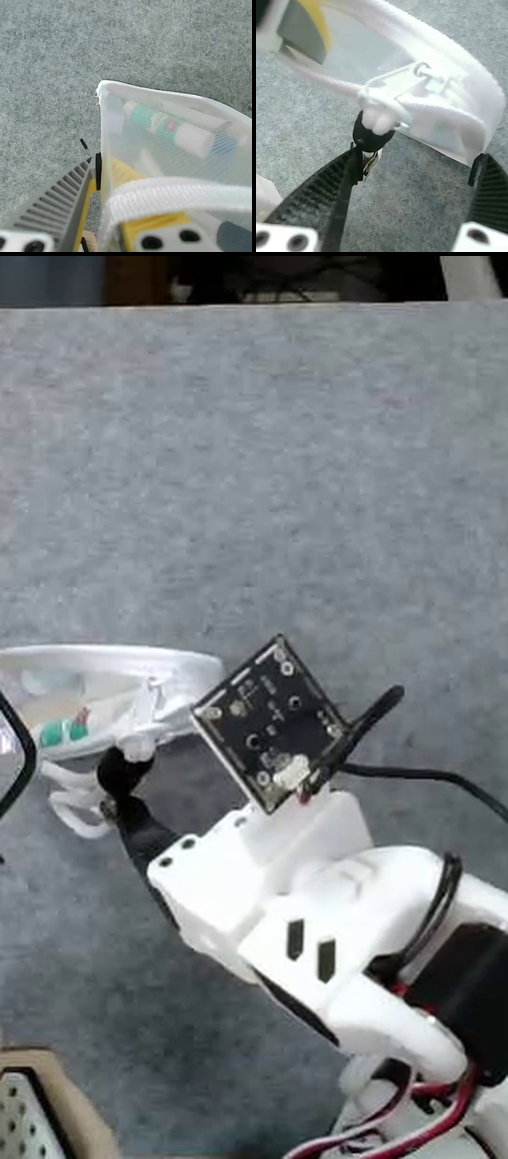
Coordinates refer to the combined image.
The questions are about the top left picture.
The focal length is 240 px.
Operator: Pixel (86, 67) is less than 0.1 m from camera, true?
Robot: No.
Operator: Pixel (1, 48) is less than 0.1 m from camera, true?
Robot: No.
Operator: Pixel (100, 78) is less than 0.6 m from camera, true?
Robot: Yes.
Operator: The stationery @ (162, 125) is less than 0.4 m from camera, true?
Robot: Yes.
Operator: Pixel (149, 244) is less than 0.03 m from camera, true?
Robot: No.
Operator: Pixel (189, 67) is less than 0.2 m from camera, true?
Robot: No.
